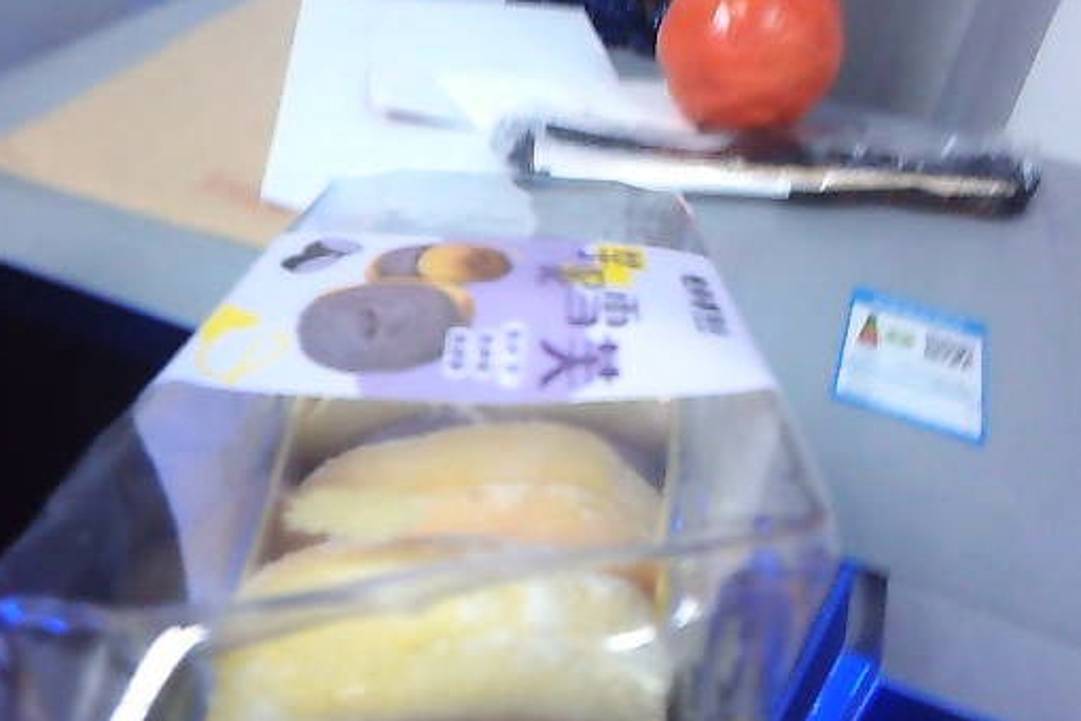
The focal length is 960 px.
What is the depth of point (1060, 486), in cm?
27.4
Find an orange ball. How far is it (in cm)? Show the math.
Location: (751, 34)
Edge pixels: (658, 41), (844, 41)
Apparent size = 844 - 658 = 186 px
Actual size ≈ 7.6 cm
Distance from the camera = focal length * actual size / apparent size = 960 * 7.6 / 186 = 39.2 cm
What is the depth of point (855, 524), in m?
0.254
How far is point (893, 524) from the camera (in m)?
0.255
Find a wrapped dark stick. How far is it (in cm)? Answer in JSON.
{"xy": [774, 170], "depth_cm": 38.4}
